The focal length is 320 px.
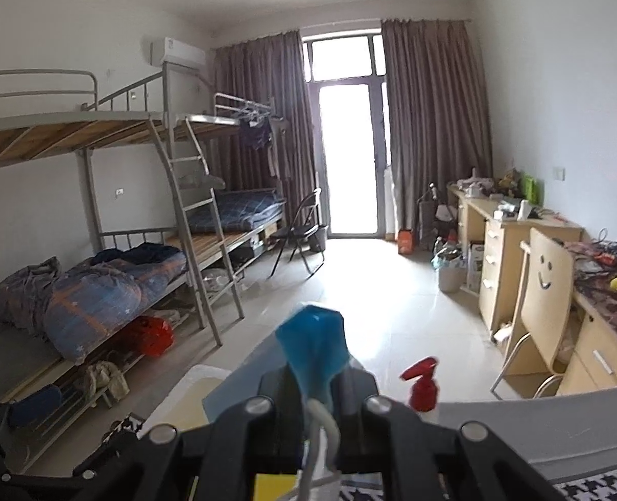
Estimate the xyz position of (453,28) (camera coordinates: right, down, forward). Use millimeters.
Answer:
(1665, -2637, 2693)

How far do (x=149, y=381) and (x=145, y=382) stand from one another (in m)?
0.027

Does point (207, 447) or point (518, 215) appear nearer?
point (207, 447)

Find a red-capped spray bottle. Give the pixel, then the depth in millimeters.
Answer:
(422, 384), 246 millimeters

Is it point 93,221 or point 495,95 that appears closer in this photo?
point 93,221

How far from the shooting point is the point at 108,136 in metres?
1.731

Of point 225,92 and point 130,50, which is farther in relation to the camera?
point 225,92

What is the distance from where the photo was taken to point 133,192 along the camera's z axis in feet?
8.468

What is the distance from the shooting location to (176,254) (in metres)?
1.836

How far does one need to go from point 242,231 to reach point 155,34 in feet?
8.060

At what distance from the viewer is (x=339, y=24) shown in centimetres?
305.5

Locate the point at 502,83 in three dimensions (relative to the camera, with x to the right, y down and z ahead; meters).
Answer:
(1.874, -1.661, 2.300)

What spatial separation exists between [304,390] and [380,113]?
3817 millimetres

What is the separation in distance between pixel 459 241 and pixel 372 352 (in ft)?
4.930

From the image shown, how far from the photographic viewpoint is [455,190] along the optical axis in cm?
273.9

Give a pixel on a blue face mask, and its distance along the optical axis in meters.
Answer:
[313,348], 0.090 meters

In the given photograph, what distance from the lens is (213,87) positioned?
3.613m

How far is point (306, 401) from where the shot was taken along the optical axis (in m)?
0.083

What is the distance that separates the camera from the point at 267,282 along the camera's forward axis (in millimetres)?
2826
